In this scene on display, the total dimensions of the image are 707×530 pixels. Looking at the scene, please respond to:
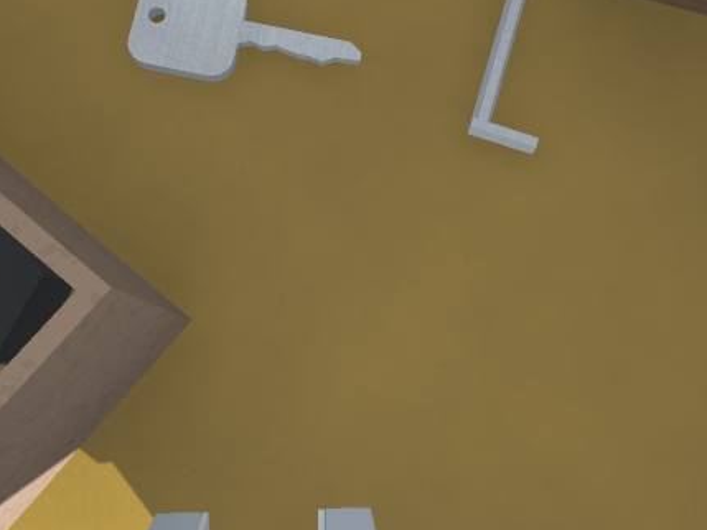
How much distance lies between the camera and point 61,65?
0.143m

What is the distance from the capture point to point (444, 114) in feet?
0.488

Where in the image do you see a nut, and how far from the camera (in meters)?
[10, 305], 0.114 meters

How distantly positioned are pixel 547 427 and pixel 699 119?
0.085 meters

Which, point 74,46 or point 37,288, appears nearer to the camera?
point 37,288

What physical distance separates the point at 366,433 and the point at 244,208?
0.057 meters

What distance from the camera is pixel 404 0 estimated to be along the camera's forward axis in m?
0.153

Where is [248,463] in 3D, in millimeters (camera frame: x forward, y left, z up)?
(133, 23, -42)

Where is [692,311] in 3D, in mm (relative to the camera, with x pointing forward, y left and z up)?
(146, -79, -11)

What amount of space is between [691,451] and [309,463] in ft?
0.279

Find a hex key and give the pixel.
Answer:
(496,74)

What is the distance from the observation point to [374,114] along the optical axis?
0.483ft

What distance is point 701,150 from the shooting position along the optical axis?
15.3 cm

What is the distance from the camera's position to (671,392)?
0.467 ft

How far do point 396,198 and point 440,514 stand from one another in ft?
0.231

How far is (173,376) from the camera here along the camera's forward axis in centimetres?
13.4

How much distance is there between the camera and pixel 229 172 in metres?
0.142
